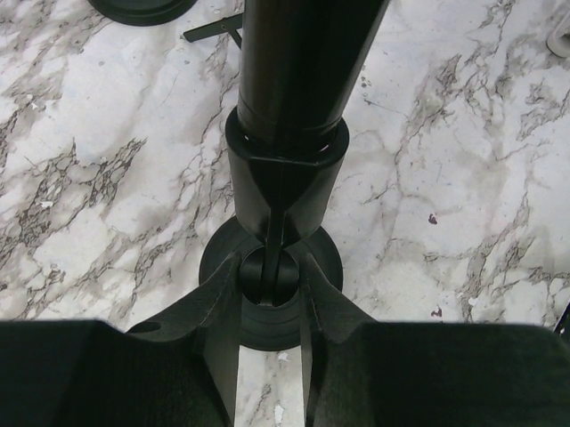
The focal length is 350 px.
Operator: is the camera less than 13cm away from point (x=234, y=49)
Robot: no
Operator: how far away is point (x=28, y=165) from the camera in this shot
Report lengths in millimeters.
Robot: Maybe 280mm.
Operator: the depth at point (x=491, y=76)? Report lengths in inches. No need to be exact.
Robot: About 13in from the camera.
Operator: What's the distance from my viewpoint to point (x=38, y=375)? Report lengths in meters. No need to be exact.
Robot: It's 0.03m away.
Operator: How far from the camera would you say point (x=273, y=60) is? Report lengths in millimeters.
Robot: Maybe 93mm.
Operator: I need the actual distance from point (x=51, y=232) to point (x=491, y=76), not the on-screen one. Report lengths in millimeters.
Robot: approx 421mm
